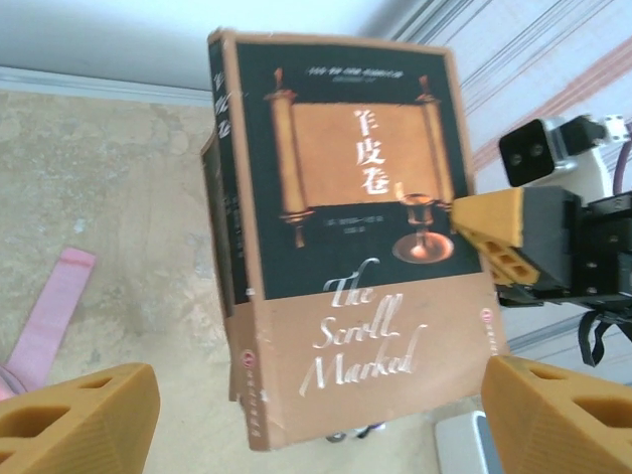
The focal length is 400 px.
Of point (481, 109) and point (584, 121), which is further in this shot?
point (481, 109)

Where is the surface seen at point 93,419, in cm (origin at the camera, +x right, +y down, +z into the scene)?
(-4.0, 3.2, 6.9)

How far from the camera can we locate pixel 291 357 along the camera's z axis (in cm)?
17.5

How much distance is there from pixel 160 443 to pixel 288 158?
9.92 inches

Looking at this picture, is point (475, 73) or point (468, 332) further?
point (475, 73)

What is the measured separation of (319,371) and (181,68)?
0.54 m

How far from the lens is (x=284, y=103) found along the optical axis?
0.20 meters

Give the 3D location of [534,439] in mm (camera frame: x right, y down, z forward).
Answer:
(41, 38, 74)

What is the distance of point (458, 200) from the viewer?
21.6 cm

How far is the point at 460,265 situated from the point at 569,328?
530 millimetres

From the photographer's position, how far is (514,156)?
0.890ft

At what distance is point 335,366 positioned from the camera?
18.0cm

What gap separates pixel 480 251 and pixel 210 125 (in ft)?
1.40

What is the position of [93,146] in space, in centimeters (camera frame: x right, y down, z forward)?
(-22.8, -9.3, 39.9)

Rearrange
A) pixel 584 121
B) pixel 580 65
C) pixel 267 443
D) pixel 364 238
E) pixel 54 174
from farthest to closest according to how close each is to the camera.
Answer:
1. pixel 580 65
2. pixel 54 174
3. pixel 584 121
4. pixel 364 238
5. pixel 267 443

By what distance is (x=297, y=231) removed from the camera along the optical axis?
0.618ft

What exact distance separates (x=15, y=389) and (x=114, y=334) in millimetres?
73

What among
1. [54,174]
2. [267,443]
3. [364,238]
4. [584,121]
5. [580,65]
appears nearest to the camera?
[267,443]

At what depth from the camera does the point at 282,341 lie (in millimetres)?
175

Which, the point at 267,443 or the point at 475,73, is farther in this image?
the point at 475,73

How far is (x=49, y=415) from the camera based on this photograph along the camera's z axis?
72mm

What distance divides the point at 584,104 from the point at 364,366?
56.2cm

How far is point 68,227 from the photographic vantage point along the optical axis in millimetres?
342
